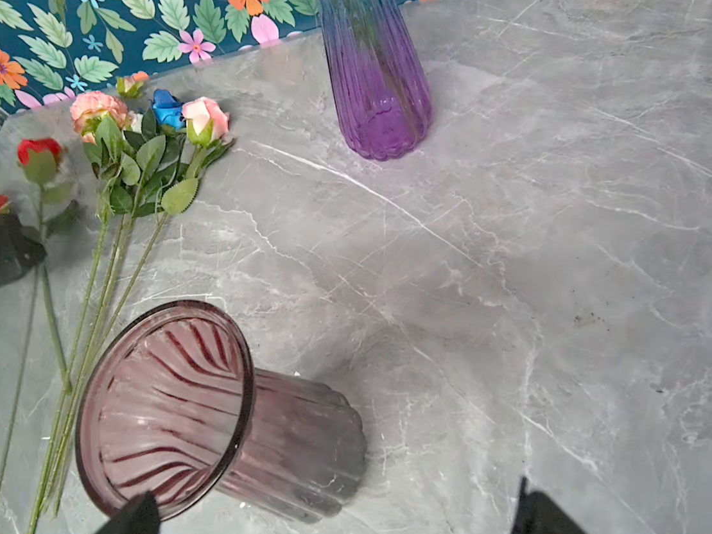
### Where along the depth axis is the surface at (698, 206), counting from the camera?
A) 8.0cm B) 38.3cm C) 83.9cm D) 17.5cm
B)

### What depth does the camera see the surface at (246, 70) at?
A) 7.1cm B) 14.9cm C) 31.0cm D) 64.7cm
D)

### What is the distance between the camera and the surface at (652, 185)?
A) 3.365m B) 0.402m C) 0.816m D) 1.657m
B)

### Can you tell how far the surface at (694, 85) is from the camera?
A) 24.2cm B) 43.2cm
B)

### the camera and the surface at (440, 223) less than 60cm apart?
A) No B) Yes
B)

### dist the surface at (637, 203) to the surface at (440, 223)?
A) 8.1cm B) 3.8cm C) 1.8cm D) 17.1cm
D)

